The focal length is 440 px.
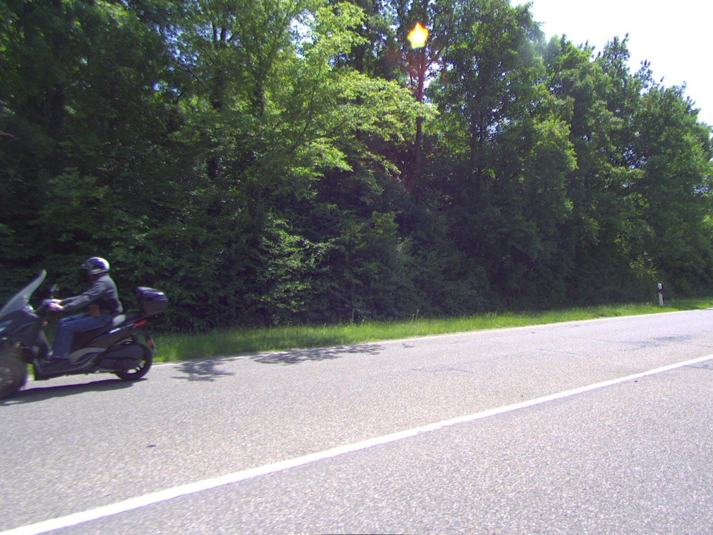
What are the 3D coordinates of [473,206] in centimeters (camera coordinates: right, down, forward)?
(575, -286, 2142)

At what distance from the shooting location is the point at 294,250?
13978 mm

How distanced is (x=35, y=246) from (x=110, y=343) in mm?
6944

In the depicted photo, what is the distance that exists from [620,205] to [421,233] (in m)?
14.2

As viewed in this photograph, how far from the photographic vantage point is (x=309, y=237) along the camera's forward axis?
15.8 metres

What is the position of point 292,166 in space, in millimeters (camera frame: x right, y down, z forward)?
(-1867, -2820, 12845)

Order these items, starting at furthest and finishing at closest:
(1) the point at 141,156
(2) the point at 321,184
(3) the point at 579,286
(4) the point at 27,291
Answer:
(3) the point at 579,286 > (2) the point at 321,184 > (1) the point at 141,156 > (4) the point at 27,291

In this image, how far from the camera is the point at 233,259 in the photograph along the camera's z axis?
12804 millimetres

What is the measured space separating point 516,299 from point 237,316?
43.8ft

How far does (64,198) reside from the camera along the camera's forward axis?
9888 mm

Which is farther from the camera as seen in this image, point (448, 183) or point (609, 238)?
point (609, 238)

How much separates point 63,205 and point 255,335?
5538 mm

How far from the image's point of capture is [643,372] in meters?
6.43

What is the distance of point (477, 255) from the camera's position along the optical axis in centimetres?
2002

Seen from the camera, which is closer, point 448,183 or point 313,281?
point 313,281

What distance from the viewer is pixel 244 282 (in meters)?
13.0

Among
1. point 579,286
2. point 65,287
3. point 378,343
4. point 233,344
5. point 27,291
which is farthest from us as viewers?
point 579,286

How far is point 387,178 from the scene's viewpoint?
2002 cm

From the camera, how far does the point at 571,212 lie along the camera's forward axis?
873 inches

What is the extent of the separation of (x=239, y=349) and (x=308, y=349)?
4.40ft

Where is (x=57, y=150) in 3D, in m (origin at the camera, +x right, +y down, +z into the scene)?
(-8.58, -3.23, 12.83)

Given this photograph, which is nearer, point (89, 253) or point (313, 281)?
point (89, 253)

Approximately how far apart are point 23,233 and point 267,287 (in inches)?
242
